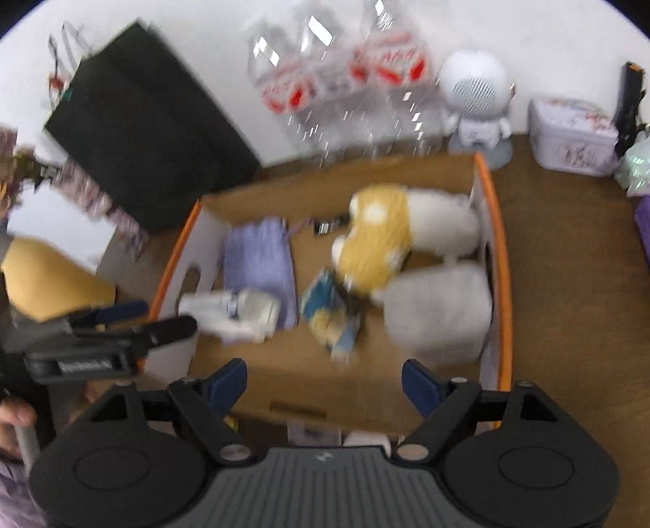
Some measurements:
Camera-to-spot at [571, 168] range? In metres, please. Leave out the unit.
0.241
Depth to the spot at [355, 419], please. In metres, please. Leave out the unit.
0.233
Compute the depth of the spot at [297, 206] in camera coordinates. In metres, please. Leave out the unit.
0.335
Estimate depth: the spot at [503, 195]. In metres, please. Leave out the unit.
0.271
What's the depth to the spot at [238, 427]? In metres, please. Leave out the unit.
0.270
How far does the spot at [355, 419] sit from the spot at [518, 227]? In metres, please. Leave out the unit.
0.237
depth check: the spot at [221, 117] vs the spot at [518, 227], which is farther
spot at [221, 117]
